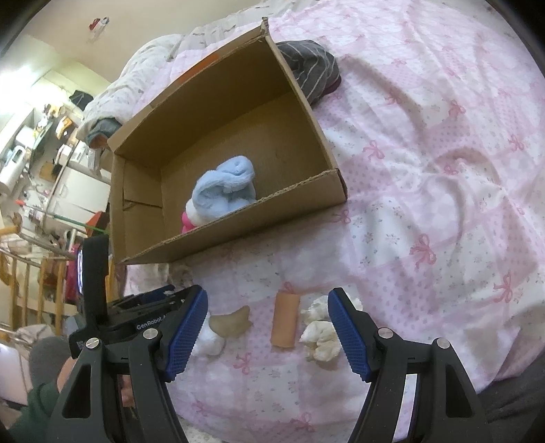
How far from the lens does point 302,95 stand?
141 millimetres

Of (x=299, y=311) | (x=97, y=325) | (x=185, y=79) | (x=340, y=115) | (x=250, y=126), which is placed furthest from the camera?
(x=185, y=79)

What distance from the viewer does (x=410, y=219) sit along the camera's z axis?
151 mm

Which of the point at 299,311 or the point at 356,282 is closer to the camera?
the point at 356,282

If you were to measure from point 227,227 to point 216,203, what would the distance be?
0.036 metres

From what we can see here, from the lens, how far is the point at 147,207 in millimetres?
306

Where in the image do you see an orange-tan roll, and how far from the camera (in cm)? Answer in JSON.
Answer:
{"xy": [285, 319], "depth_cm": 18.1}

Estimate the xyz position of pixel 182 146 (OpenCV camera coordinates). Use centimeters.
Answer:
(-14.8, -12.7, 31.9)

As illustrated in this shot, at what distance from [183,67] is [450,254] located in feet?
2.961

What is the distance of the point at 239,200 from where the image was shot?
8.42 inches

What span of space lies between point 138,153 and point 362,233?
341 millimetres

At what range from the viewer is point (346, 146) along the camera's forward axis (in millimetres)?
223

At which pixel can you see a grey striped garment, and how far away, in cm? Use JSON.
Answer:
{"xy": [309, 63], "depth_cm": 23.2}

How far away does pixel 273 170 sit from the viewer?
0.828 feet

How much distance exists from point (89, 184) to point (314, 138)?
2.927 m

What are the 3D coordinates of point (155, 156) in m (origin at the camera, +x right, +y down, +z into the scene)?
(-0.198, -0.115, 0.314)

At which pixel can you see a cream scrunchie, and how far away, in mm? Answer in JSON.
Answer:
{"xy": [318, 333], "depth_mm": 137}

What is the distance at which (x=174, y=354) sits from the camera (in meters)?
0.064

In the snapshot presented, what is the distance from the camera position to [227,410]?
155 millimetres

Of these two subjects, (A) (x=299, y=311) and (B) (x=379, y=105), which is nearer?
(A) (x=299, y=311)
